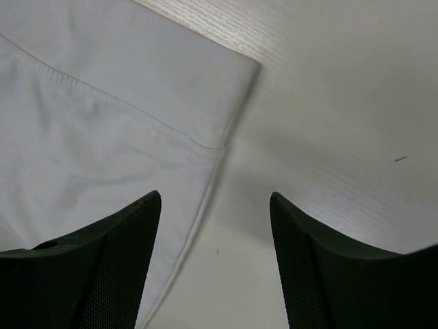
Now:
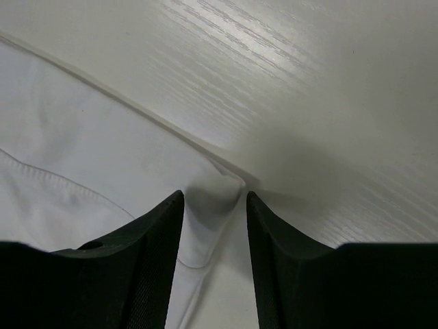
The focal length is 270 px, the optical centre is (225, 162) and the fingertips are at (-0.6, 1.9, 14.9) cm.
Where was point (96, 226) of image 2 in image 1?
[114, 135]
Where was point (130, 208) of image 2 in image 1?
[151, 110]
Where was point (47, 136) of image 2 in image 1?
[75, 41]
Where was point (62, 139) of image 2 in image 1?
[89, 45]
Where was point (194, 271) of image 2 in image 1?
[212, 151]
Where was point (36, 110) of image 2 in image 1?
[64, 18]
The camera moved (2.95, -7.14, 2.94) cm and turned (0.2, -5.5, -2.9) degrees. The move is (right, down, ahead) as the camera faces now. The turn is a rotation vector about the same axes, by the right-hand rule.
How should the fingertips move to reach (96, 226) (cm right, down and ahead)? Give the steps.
Match in image 1: (114, 135)
Lens distortion: small
With the camera's turn undone = (114, 135) rotated by (-0.2, 5.5, 2.9) degrees = (145, 132)
Parallax in y = 132 - 226 = -94 px
Pixels from centre = 132 - 162 = -30 px
Depth = (focal length · move down - pixels from centre · move ahead) / parallax = (270 · (-7.14) - (-30) · 2.94) / (-94) = (-1927.8 - (-88.2)) / (-94) = -1839.6 / (-94) = 19.6 cm
Right of the camera = (x - centre x) · depth / focal length = (96 - 225) · 19.6 / 270 = -9.4 cm
Down from the camera = (y - centre y) · depth / focal length = (226 - 162) · 19.6 / 270 = 4.6 cm
From the fingertips = (right, down, depth) - fingertips = (-9.4, 4.6, 19.6) - (-0.6, 1.9, 14.9) = (-8.8, 2.7, 4.7) cm
If I closed now, would that point be between the fingertips? no
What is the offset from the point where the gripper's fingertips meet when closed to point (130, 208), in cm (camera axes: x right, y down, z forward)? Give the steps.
Match in image 1: (151, 110)
Lens distortion: small
With the camera's turn undone = (151, 110) rotated by (-0.2, 5.5, 2.9) degrees = (181, 109)
Parallax in y = 109 - 208 = -99 px
Pixels from centre = 109 - 162 = -53 px
Depth = (focal length · move down - pixels from centre · move ahead) / parallax = (270 · (-7.14) - (-53) · 2.94) / (-99) = (-1927.8 - (-155.82)) / (-99) = -1771.98 / (-99) = 17.9 cm
Right of the camera = (x - centre x) · depth / focal length = (130 - 225) · 17.9 / 270 = -6.3 cm
Down from the camera = (y - centre y) · depth / focal length = (208 - 162) · 17.9 / 270 = 3.0 cm
From the fingertips = (right, down, depth) - fingertips = (-6.3, 3.0, 17.9) - (-0.6, 1.9, 14.9) = (-5.7, 1.1, 3.0) cm
If I closed now, would that point be between the fingertips? no
